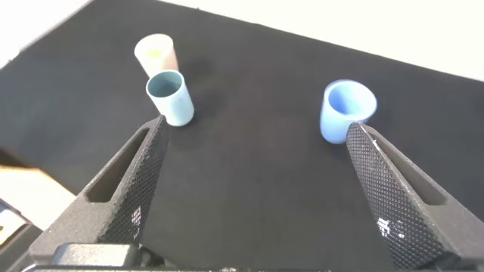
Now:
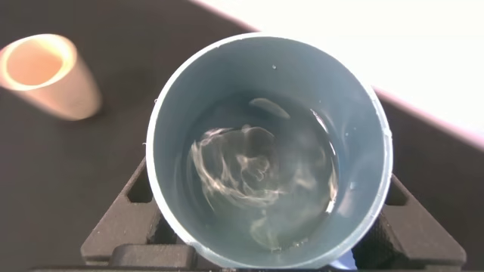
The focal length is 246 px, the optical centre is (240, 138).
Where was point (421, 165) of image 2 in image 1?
[406, 88]
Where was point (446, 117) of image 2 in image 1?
[421, 56]
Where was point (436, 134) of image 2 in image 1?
[416, 69]
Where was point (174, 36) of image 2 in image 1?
[220, 37]
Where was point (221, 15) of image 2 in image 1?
[249, 21]
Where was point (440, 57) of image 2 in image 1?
[400, 12]
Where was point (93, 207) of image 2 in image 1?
[186, 134]
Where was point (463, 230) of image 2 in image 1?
[443, 122]
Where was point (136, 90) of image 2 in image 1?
[201, 70]
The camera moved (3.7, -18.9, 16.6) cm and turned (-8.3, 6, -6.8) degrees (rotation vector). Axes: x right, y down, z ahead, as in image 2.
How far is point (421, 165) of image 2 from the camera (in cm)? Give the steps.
In image 1: (406, 88)
Lens distortion: small
Without the rotation = (406, 88) rotated by (8.3, -6, 6.8) degrees = (382, 72)
Disparity in y = 72 - 165 = -93 px
Pixels from centre = 72 - 138 = -66 px
Depth = (focal length × move down - pixels from centre × move ahead) / disparity = (246 × (-18.9) - (-66) × 16.6) / (-93) = (-4649.4 - (-1095.6)) / (-93) = -3553.8 / (-93) = 38.2 cm
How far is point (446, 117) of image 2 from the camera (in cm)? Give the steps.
In image 1: (421, 56)
Lens distortion: small
Without the rotation = (421, 56) rotated by (8.3, -6, 6.8) degrees = (402, 43)
Disparity in y = 43 - 117 = -74 px
Pixels from centre = 43 - 138 = -95 px
Depth = (focal length × move down - pixels from centre × move ahead) / disparity = (246 × (-18.9) - (-95) × 16.6) / (-74) = (-4649.4 - (-1577)) / (-74) = -3072.4 / (-74) = 41.5 cm
